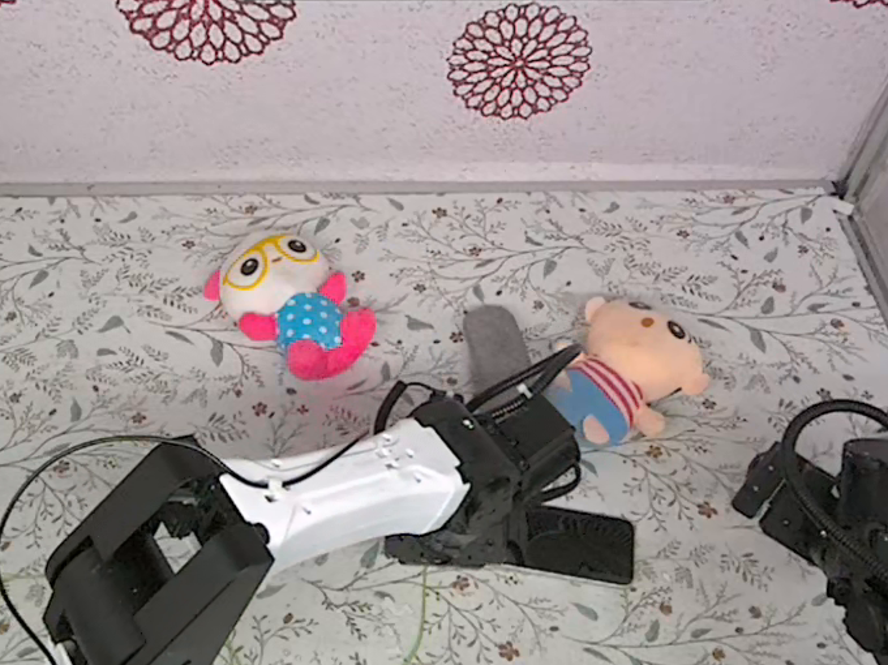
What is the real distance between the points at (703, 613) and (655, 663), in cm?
7.0
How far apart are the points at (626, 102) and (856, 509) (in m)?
0.643
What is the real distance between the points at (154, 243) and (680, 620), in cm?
71.4
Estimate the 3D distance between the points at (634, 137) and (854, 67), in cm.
26.1
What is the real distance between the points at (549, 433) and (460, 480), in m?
0.130
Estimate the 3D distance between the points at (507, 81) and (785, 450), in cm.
57.0
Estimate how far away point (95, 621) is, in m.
0.528
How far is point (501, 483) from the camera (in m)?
0.657
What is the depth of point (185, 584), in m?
0.496
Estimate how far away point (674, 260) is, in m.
1.177
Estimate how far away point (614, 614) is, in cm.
89.3
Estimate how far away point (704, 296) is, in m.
1.135
